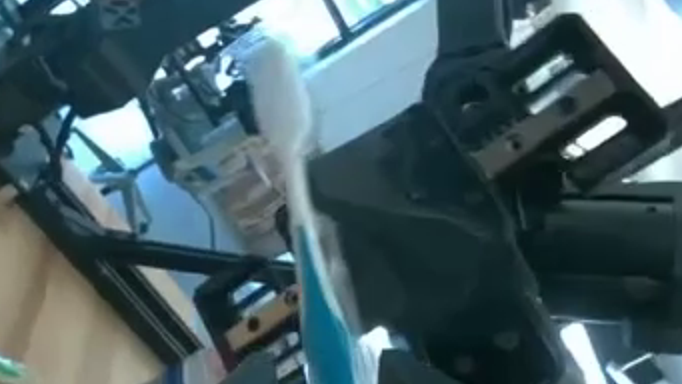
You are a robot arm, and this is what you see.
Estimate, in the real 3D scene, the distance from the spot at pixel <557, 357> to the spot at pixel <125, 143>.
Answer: ~315.6 cm
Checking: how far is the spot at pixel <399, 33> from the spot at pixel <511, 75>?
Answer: ~420.1 cm
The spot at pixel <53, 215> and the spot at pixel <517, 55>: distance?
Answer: ~46.1 cm
